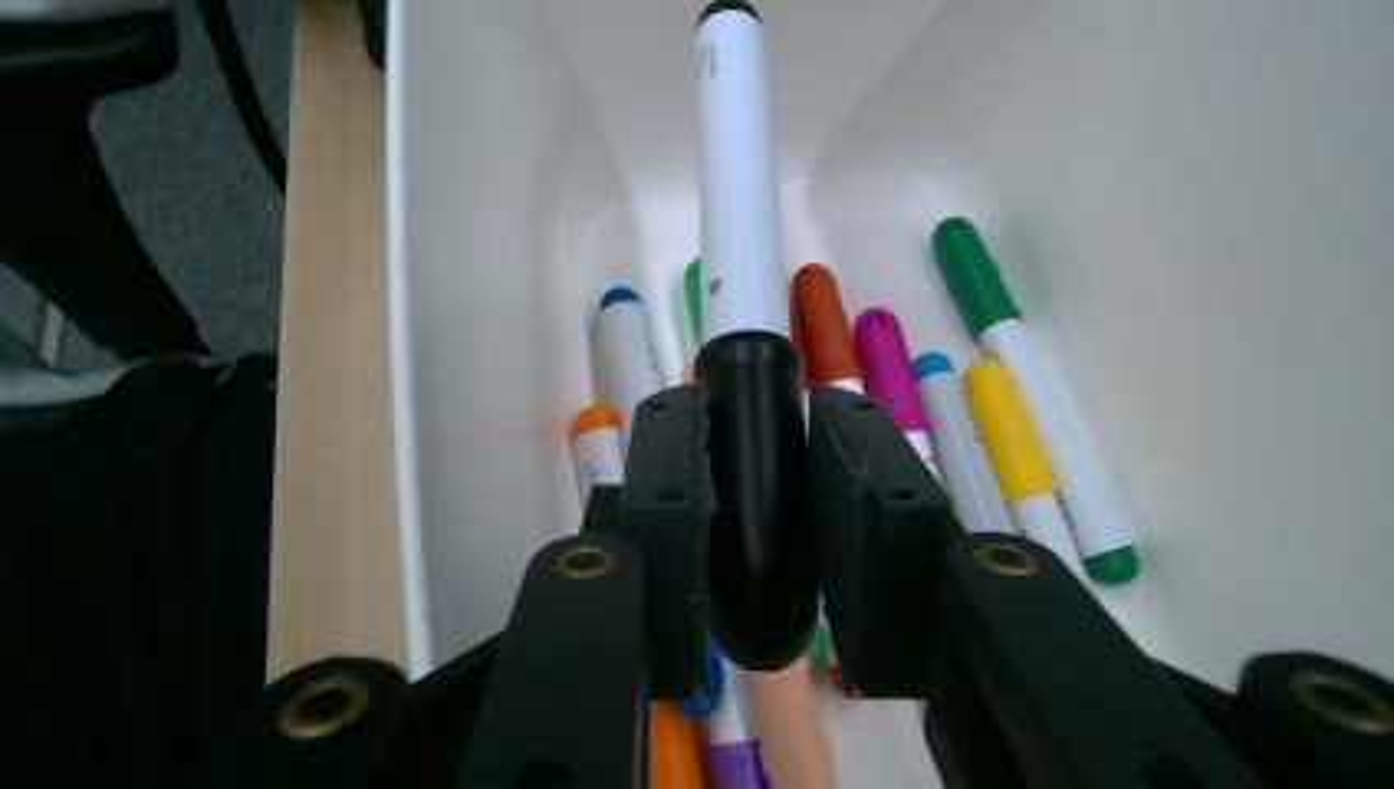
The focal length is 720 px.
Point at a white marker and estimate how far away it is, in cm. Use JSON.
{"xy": [734, 198], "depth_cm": 12.8}
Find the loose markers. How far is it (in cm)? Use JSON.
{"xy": [1004, 409], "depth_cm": 22.1}
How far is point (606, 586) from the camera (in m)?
0.07
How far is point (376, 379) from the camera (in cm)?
23.9
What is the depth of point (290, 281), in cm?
25.2
